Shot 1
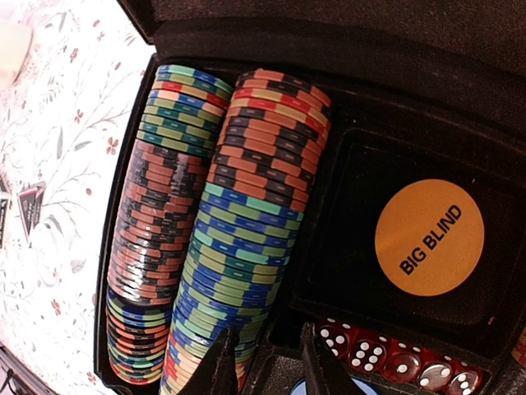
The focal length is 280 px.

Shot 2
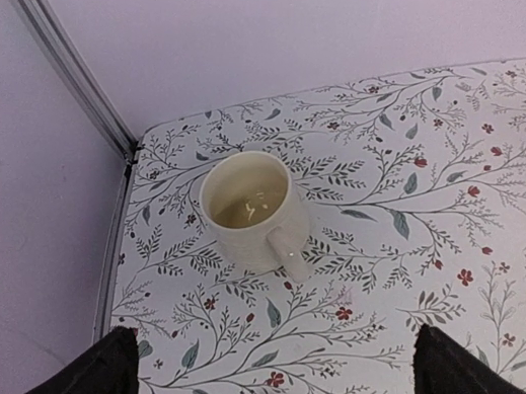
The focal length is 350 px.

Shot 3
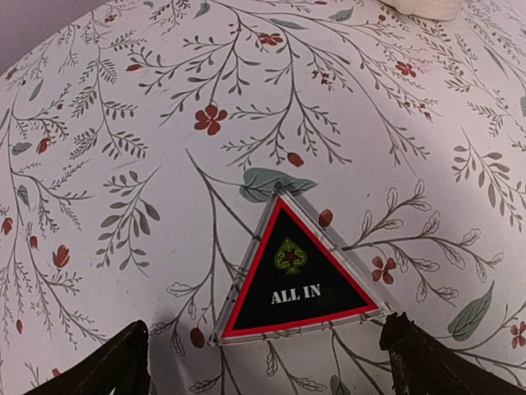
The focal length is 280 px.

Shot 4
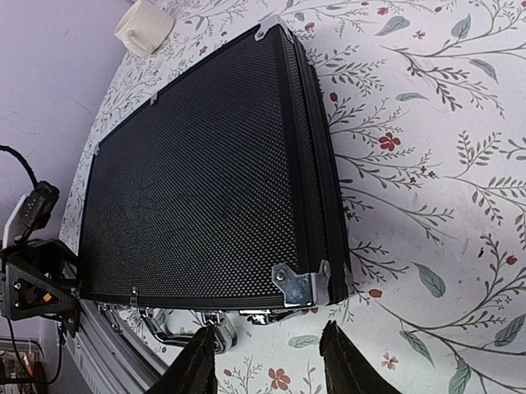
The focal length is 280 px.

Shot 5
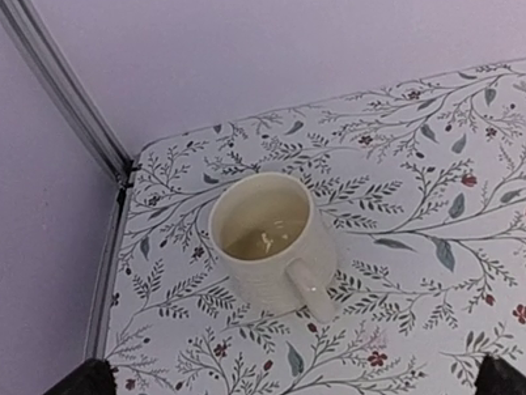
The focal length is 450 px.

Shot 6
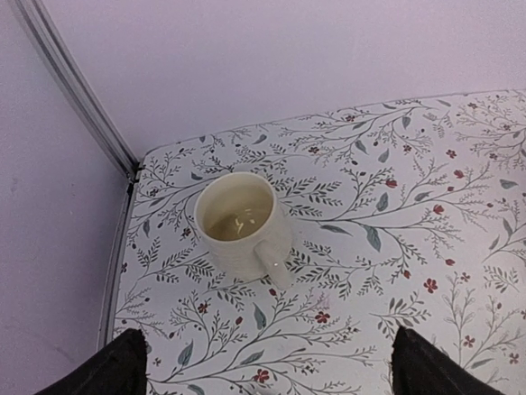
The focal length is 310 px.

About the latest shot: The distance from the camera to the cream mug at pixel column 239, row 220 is 38.4 cm.
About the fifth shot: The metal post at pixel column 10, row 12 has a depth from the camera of 40.9 cm.
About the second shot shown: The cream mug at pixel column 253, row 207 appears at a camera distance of 38.6 cm.
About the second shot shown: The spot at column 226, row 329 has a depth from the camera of 33.2 cm.
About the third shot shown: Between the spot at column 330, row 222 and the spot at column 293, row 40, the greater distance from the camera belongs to the spot at column 293, row 40.
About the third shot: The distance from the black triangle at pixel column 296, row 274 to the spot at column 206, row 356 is 4.8 cm.
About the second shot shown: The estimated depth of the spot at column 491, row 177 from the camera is 34.5 cm.
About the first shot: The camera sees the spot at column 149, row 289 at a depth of 11.1 cm.
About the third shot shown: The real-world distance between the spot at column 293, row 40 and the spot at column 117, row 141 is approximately 12.5 cm.
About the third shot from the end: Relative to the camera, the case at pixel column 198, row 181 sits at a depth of 17.8 cm.
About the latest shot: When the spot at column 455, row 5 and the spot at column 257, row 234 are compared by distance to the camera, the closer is the spot at column 257, row 234.
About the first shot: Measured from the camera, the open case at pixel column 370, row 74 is 8.2 cm away.
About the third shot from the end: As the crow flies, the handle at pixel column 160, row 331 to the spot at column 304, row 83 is 25.9 cm.
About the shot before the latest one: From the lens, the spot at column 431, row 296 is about 35.9 cm away.
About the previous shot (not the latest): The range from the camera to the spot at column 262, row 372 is 36.4 cm.
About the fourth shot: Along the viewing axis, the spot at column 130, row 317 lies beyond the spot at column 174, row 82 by 5.2 cm.
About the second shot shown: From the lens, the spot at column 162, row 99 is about 50.4 cm away.
